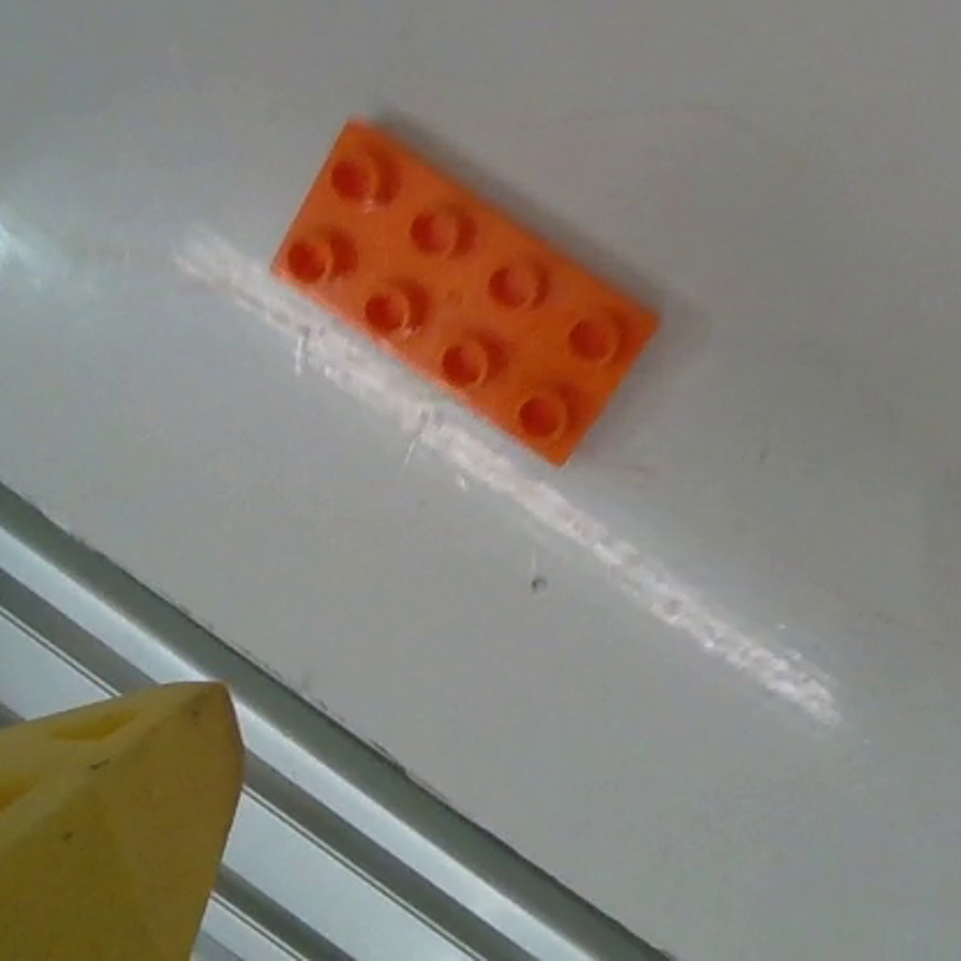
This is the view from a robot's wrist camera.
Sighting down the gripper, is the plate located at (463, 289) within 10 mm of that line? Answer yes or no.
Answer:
No
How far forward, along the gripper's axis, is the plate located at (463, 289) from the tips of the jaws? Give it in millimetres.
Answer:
80 mm
